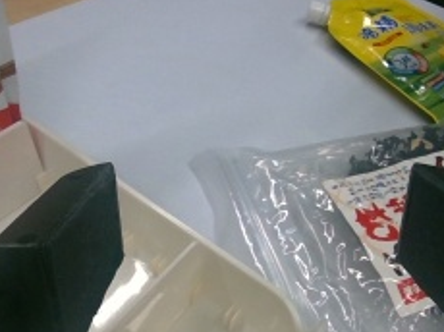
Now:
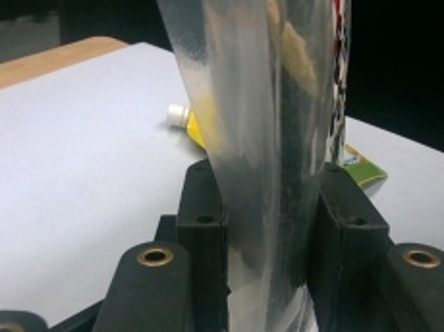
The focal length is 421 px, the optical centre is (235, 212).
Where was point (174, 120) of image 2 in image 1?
[314, 17]
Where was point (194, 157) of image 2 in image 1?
[334, 55]
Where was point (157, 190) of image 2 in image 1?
[301, 81]
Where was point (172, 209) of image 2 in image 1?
[316, 100]
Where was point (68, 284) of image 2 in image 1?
[232, 153]
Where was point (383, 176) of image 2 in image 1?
out of view
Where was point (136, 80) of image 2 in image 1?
out of view
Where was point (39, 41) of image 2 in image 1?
out of view
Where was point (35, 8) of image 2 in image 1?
out of view
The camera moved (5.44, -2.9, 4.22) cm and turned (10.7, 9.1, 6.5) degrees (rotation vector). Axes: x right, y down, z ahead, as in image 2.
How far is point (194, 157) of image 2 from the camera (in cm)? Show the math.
Match in image 1: (334, 55)
Lens distortion: small
With the camera's turn undone = (334, 55) rotated by (-10.7, -9.1, -6.5) degrees = (250, 136)
Parallax in x = 250 − 194 = 56 px
Pixels from centre = 250 − 235 = 15 px
Depth = (focal length × move right − pixels from centre × move ahead) ÷ parallax = (421 × 5.44 − 15 × 4.22) ÷ 56 = (2290.24 − 63.3) ÷ 56 = 2226.94 ÷ 56 = 39.8 cm
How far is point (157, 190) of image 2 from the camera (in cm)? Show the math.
Match in image 1: (301, 81)
Lens distortion: small
With the camera's turn undone = (301, 81) rotated by (-10.7, -9.1, -6.5) degrees = (222, 162)
Parallax in x = 222 − 157 = 65 px
Pixels from centre = 222 − 235 = -13 px
Depth = (focal length × move right − pixels from centre × move ahead) ÷ parallax = (421 × 5.44 − (-13) × 4.22) ÷ 65 = (2290.24 − (-54.86)) ÷ 65 = 2345.1 ÷ 65 = 36.1 cm
